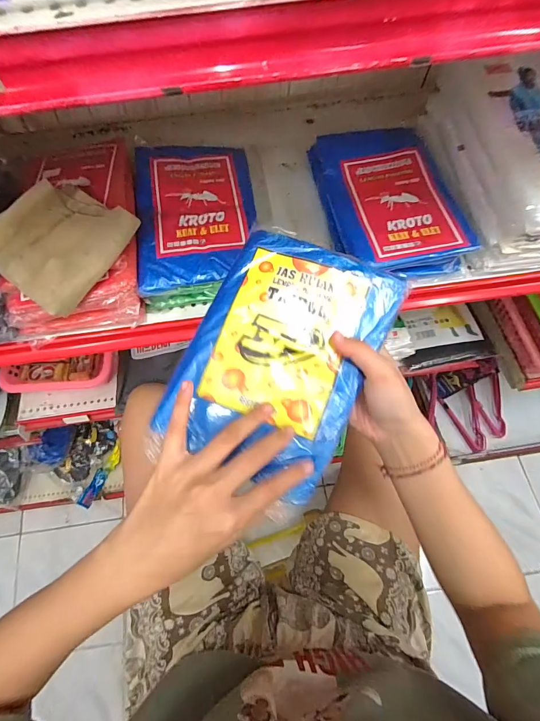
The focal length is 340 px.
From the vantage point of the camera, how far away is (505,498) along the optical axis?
108.0 cm

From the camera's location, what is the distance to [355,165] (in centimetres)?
41.8

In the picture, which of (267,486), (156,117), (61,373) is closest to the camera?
(267,486)

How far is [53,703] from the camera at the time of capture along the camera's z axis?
2.692 ft

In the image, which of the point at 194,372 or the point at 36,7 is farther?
the point at 194,372

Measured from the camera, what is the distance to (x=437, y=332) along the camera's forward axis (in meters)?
0.686

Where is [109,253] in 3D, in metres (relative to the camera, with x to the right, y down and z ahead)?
(-0.150, -0.099, 0.313)

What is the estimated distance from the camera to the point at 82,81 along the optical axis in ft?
0.544

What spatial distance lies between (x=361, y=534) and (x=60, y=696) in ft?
3.158

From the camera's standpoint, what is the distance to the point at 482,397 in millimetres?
1047

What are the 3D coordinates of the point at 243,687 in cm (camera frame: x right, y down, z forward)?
(-2.0, 24.5, 25.6)

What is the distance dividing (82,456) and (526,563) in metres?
1.281

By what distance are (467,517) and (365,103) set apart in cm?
56.1

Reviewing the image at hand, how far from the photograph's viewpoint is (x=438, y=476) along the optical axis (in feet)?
1.028

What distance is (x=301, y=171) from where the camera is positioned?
462mm

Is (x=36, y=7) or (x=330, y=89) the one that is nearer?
(x=36, y=7)

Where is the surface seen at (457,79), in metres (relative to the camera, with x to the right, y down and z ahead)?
(0.210, -0.317, 0.408)

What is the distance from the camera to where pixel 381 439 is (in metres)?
0.306

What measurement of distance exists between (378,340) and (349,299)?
42 mm

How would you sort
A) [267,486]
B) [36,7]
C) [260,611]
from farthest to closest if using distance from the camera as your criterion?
[260,611] > [267,486] > [36,7]

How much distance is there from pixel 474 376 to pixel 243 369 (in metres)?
0.982

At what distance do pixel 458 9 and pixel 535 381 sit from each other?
675mm

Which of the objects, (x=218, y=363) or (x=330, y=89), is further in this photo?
(x=330, y=89)
